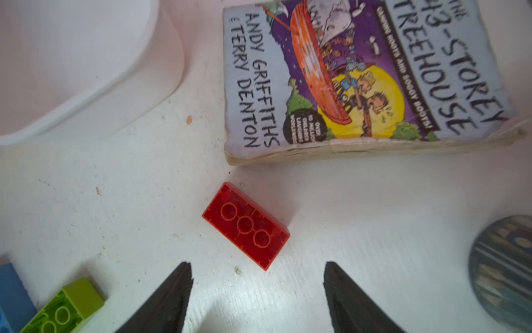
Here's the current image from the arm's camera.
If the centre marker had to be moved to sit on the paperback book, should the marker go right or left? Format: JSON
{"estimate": "right"}
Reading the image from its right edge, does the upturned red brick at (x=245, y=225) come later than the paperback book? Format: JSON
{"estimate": "yes"}
